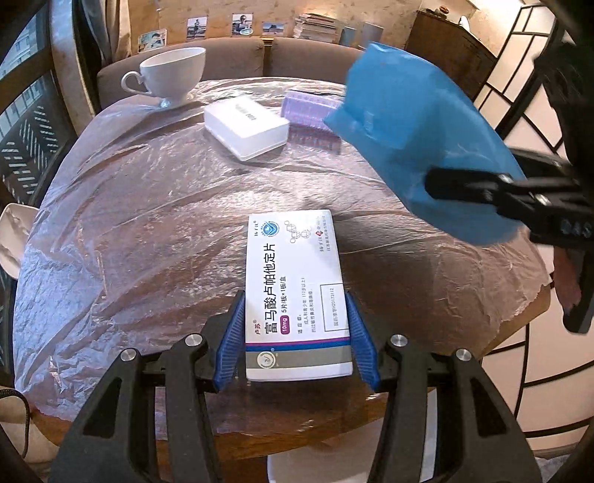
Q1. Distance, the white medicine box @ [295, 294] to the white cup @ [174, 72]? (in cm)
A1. 25.3 centimeters

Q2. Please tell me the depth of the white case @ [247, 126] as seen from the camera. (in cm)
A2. 17.0 centimeters

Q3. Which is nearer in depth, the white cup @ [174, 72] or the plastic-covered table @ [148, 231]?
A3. The plastic-covered table

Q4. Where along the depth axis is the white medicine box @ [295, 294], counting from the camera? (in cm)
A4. 10.1 centimeters

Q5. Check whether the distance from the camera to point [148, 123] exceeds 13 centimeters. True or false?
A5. True

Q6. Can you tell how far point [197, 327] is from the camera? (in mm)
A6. 118 millimeters

